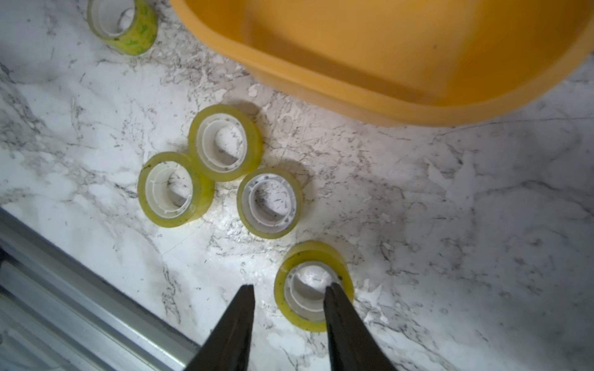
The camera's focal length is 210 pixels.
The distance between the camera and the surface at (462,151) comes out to 0.131 m.
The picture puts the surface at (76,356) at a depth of 0.177 m.
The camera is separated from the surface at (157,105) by 0.161 m.
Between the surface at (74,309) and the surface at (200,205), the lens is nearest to the surface at (200,205).
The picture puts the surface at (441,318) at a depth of 0.135 m.
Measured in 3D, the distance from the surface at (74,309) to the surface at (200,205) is 0.152 m.
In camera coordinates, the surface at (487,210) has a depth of 0.130 m.
